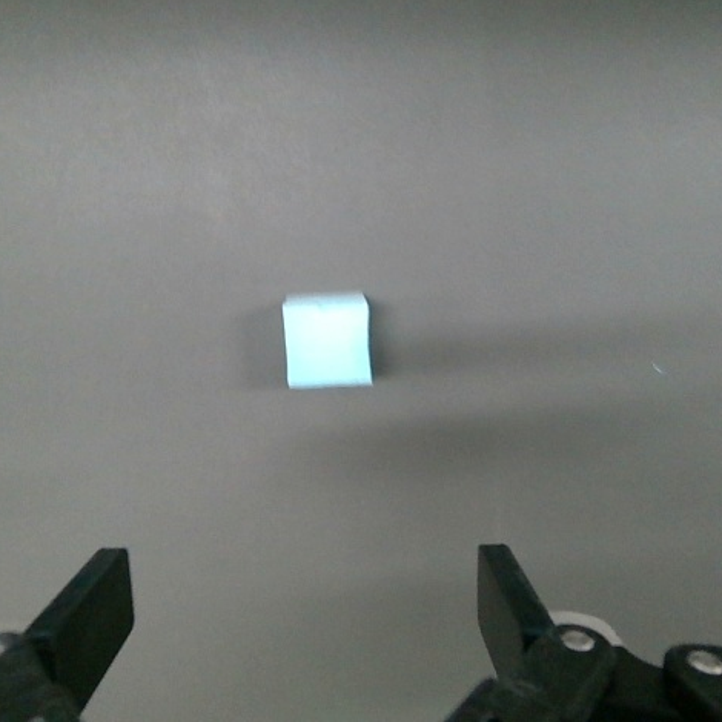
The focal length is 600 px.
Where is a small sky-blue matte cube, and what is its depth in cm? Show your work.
Pixel: (327, 326)
Edges: (286, 342), (367, 338)
Size in pixels = √((367 - 286)² + (342 - 338)²) = 81 px
Physical size ≈ 5.9 cm
Distance = focal length × physical size / size in pixels = 600 × 5.9 / 81 = 43.7 cm
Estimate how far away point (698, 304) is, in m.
0.480
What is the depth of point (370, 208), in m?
0.461
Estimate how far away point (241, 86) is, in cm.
44.0
